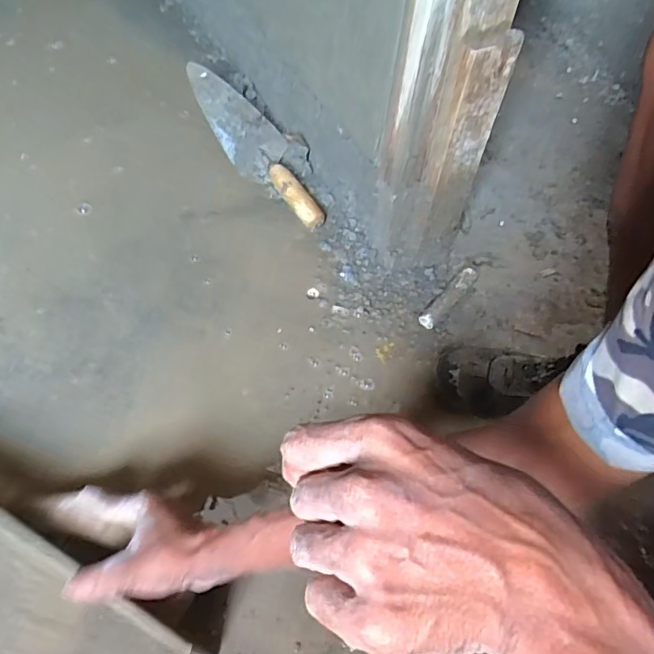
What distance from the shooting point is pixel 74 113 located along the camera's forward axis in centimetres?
97.5

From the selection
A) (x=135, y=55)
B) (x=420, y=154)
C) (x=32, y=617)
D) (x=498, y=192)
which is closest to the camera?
(x=32, y=617)

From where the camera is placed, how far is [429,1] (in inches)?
18.98

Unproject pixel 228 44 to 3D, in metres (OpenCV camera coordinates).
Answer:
(-0.196, -0.562, 1.054)

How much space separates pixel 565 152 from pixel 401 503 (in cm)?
97.6

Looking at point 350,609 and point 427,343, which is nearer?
point 350,609

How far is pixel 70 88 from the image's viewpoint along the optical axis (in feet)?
3.34

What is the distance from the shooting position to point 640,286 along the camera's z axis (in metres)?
0.25

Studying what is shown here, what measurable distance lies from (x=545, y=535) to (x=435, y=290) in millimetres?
600

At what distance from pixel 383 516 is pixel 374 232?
62.7 cm

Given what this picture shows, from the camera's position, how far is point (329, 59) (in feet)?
2.29

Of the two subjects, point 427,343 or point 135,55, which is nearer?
point 427,343

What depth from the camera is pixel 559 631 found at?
0.17m

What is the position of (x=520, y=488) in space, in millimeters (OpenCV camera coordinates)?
(71, 59, 194)

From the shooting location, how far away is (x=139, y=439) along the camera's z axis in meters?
0.62

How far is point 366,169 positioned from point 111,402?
45.7cm

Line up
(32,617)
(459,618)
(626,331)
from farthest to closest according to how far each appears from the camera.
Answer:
1. (32,617)
2. (626,331)
3. (459,618)

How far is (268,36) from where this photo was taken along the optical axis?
2.844 feet

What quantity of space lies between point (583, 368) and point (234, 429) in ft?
1.43

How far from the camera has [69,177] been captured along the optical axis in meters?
0.87

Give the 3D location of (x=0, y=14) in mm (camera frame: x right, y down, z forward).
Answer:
(-722, -690, 1169)

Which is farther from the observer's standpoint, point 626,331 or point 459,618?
point 626,331

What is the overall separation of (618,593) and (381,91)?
0.57 m
